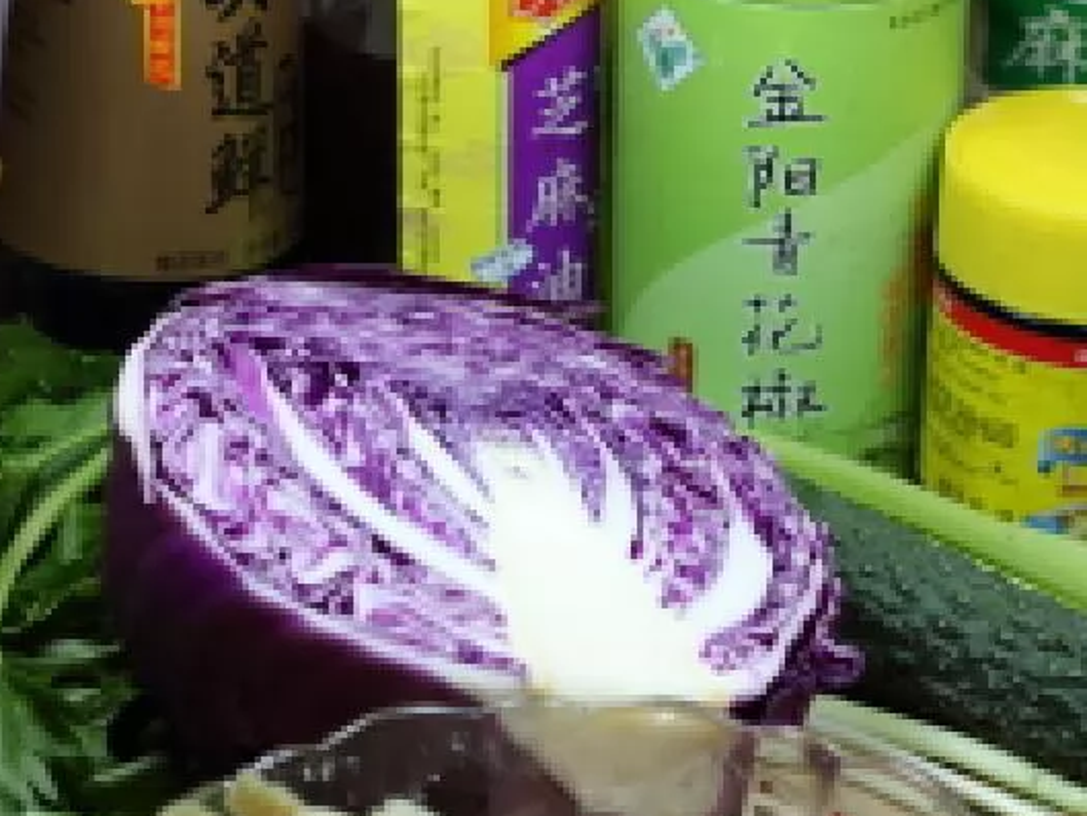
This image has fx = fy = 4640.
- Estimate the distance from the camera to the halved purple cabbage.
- It's about 91.3 centimeters away.
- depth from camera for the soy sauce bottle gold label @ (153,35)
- It's about 102.4 centimeters away.
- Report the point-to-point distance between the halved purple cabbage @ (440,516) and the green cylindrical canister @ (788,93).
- Somewhere around 14.7 centimeters.
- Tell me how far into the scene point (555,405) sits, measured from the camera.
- Estimated at 94.2 centimeters.
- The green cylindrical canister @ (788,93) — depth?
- About 100.5 centimeters from the camera.
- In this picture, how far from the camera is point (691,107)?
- About 101.6 centimeters.
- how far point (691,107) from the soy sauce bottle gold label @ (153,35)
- About 12.0 centimeters, straight-line.
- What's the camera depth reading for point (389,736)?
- Somewhere near 85.3 centimeters.
